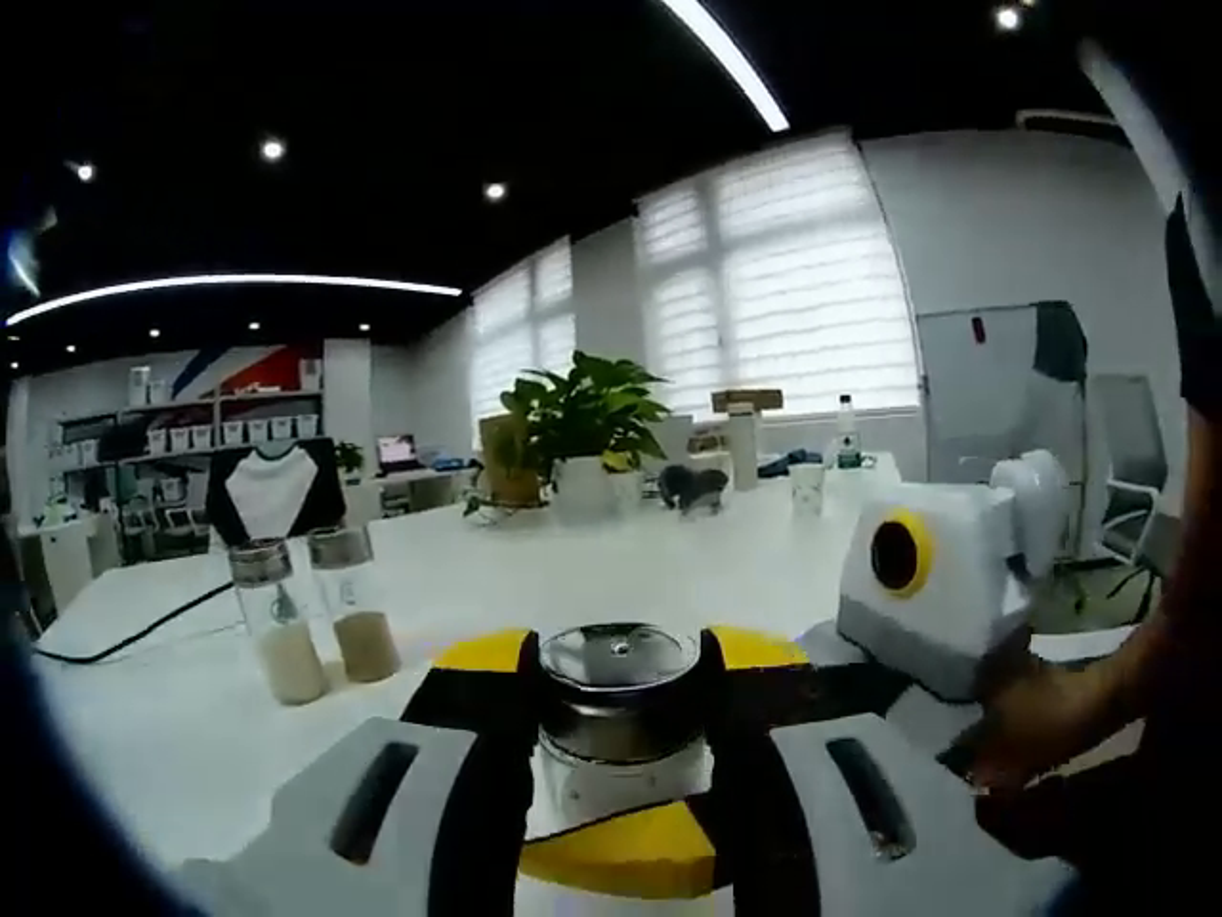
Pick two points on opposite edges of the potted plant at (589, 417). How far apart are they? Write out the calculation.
Actual size: about 33.0 cm
Edges: (537, 474), (638, 365)
Size in pixels = sqrt((638 - 537)^2 + (474 - 365)^2) = 149 px
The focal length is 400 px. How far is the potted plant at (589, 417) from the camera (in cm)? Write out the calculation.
Depth = focal length * actual size / size in pixels = 400 * 33.0 / 149 = 88.6 cm
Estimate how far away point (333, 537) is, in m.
0.233
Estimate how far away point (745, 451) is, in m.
0.991
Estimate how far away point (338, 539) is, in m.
0.236
